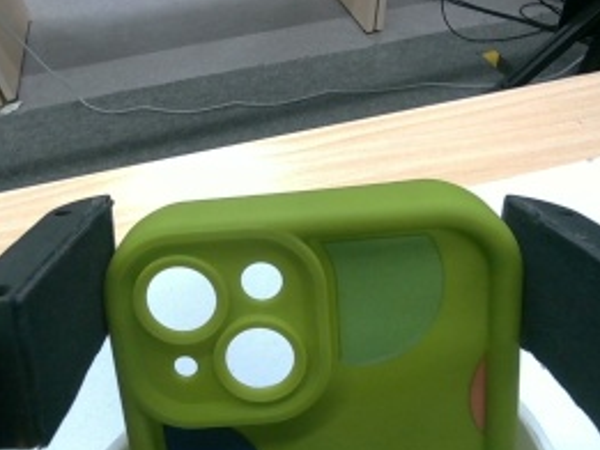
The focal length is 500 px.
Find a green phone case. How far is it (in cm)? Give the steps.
Position in the image: (313, 308)
Opposite edges: (111, 322), (518, 322)
Size in the image = 518 - 111 = 407 px
True size: about 6.6 cm
Distance from the camera = focal length * true size / size in the image = 500 * 6.6 / 407 = 8.1 cm
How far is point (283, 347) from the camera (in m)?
0.079
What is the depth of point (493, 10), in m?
1.735
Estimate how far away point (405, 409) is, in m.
0.083
